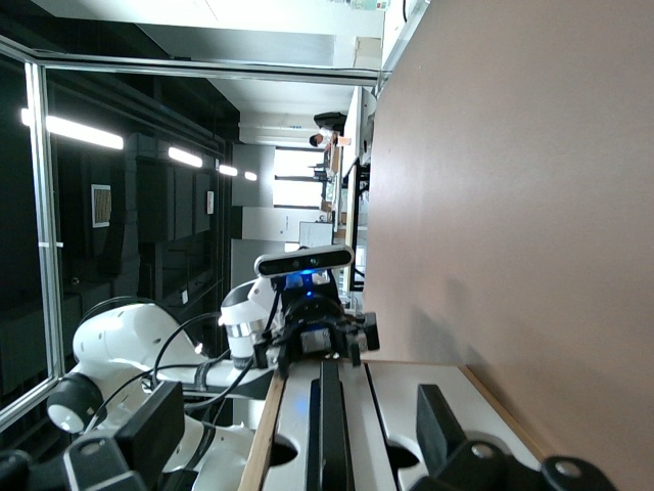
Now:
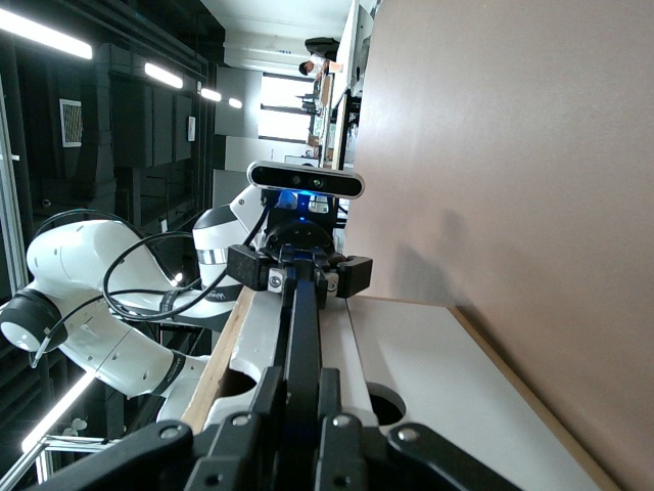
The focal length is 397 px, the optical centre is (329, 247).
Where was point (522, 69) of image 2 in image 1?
[498, 162]
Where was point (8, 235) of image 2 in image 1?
[49, 314]
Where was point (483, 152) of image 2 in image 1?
[476, 228]
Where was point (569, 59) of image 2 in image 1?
[530, 159]
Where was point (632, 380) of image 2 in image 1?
[605, 422]
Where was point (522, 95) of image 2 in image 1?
[501, 183]
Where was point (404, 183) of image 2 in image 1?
[413, 251]
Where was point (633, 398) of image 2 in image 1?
[607, 438]
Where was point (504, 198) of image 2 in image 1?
[496, 269]
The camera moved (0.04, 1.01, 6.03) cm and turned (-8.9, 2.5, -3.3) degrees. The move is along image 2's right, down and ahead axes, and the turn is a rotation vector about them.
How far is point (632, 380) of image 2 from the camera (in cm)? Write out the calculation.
Match in image 1: (605, 422)
Lens distortion: small
Without the rotation = (605, 422) rotated by (8.9, -2.5, 3.3) degrees = (558, 362)
Shift in x = 558 - 632 = -74 px
Pixels from centre = 558 - 329 = 229 px
Depth = (focal length * move right - pixels from centre * move ahead) / shift = (397 * 0.04 - 229 * 6.03) / (-74) = (15.88 - 1380.87) / (-74) = -1364.99 / (-74) = 18.4 cm
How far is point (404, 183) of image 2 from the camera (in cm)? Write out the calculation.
Match in image 1: (413, 251)
Lens distortion: small
Without the rotation = (413, 251) rotated by (8.9, -2.5, 3.3) degrees = (397, 194)
Shift in y = 194 - 183 = 11 px
Pixels from centre = 194 - 247 = -53 px
Depth = (focal length * move down - pixels from centre * move ahead) / shift = (397 * 1.01 - (-53) * 6.03) / 11 = (400.97 - (-319.59)) / 11 = 720.56 / 11 = 65.5 cm
